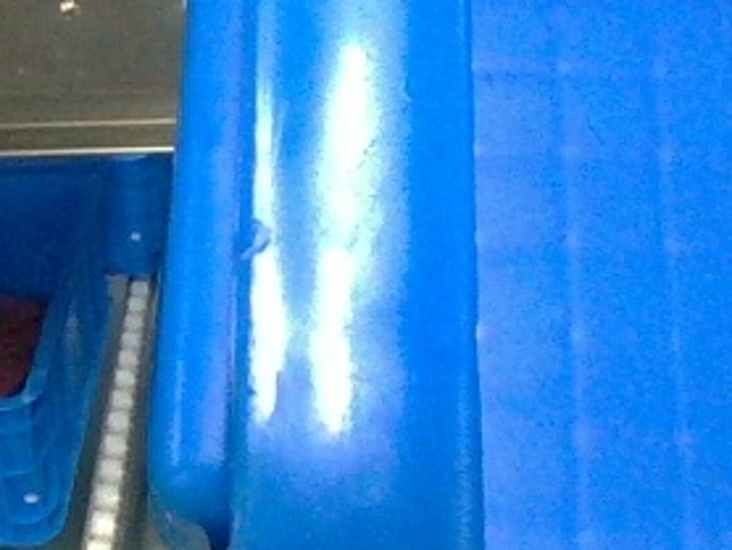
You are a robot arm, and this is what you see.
Work out whether the spot at (211,406) or the spot at (40,393) is the more distant one. Answer in a sentence. -> The spot at (40,393) sits farther back.
Need depth of the spot at (222,238) from the camera. Tell me briefly. -> Around 76 mm.
How far off is the spot at (235,319) from whoever took this picture? Tell me briefly. -> Close to 73 mm.
